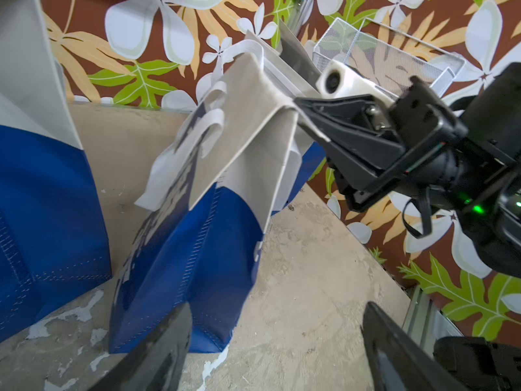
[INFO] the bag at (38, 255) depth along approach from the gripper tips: 81 millimetres
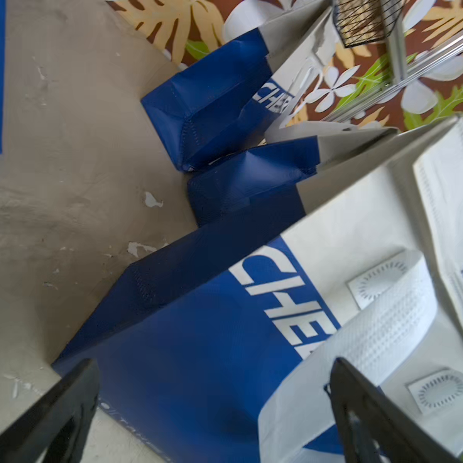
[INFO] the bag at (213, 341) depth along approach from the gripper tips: 32 millimetres
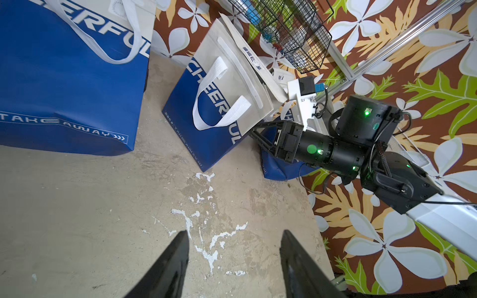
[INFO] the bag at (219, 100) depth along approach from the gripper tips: 291 millimetres
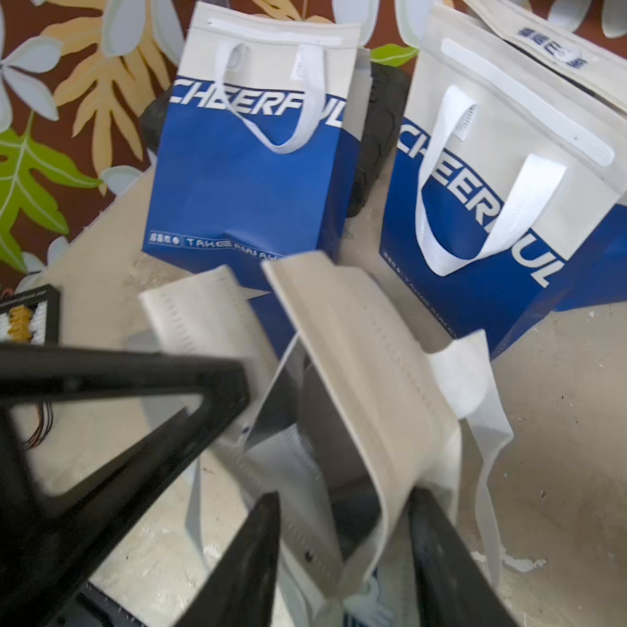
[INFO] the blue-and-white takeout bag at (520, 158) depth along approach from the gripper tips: 213 millimetres
